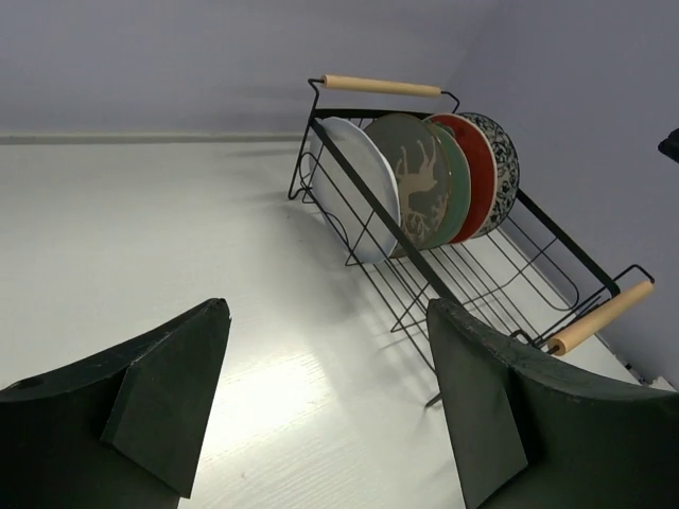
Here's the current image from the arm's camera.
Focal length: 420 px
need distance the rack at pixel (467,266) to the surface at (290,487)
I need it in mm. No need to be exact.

492

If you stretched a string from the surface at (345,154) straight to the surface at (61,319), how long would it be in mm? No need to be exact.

378

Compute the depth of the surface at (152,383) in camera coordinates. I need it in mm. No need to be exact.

91

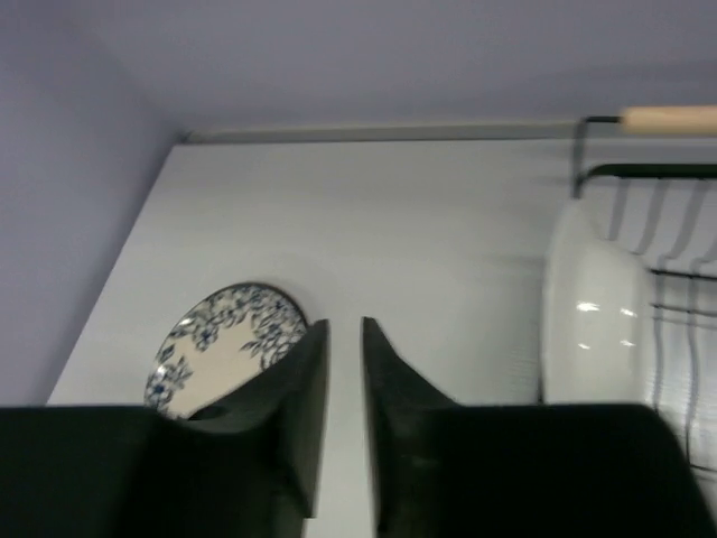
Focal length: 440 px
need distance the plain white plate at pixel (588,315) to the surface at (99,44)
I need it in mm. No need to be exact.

746

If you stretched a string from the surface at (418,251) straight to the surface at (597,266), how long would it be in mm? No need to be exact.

268

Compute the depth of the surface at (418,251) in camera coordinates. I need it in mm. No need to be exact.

533

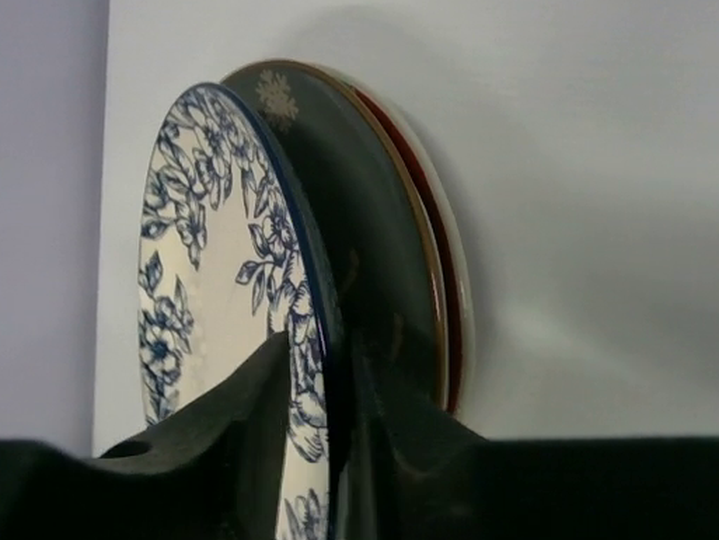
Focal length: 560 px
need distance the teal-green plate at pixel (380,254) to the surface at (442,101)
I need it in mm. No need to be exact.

66

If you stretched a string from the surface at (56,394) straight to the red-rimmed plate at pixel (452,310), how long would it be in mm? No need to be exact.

504

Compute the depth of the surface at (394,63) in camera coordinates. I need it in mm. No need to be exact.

213

